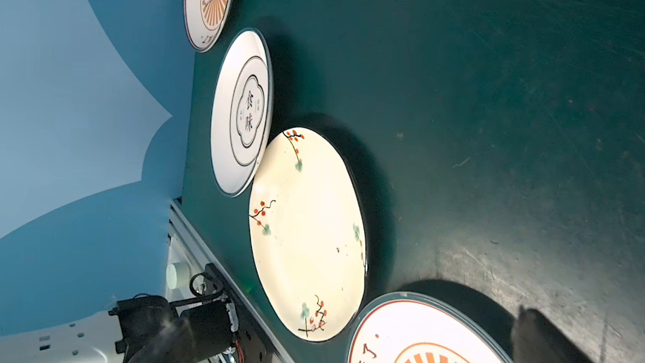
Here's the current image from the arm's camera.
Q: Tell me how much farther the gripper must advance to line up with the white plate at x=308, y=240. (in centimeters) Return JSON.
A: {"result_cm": 22.3}
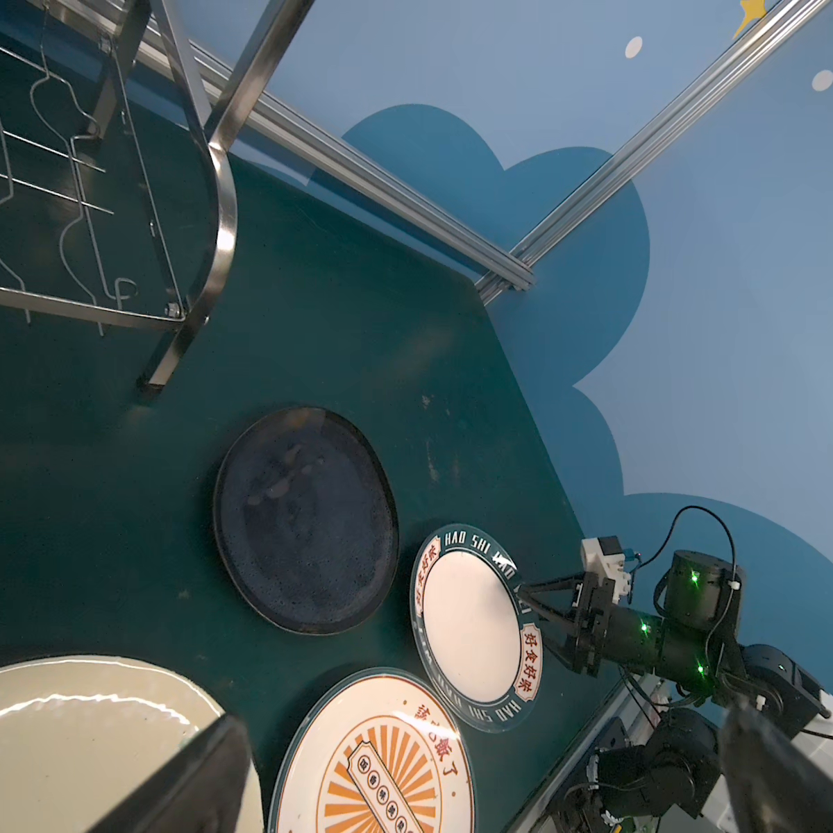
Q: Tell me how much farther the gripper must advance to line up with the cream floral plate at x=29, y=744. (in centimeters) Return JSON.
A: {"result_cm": 7.9}
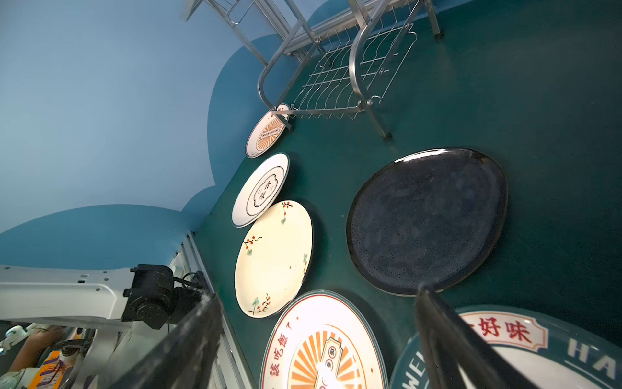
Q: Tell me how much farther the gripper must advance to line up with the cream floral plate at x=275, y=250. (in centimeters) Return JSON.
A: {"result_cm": 25.3}
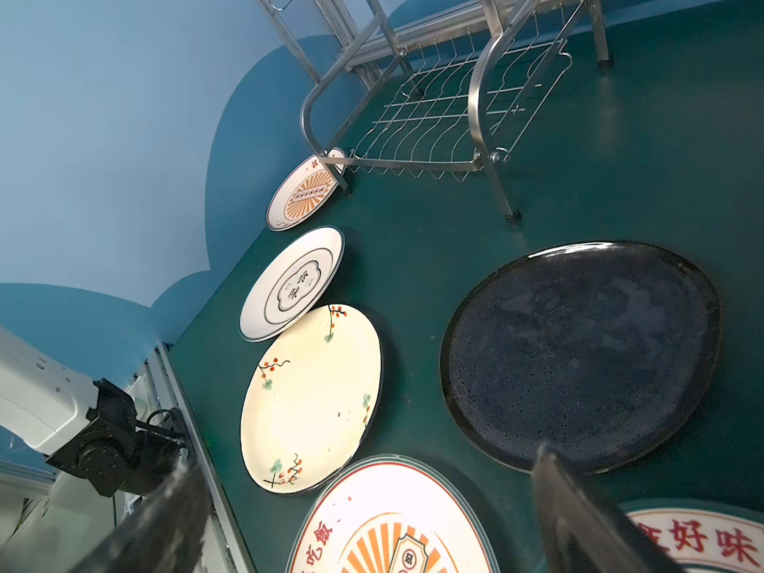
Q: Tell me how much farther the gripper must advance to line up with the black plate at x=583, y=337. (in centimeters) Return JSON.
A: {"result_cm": 15.9}
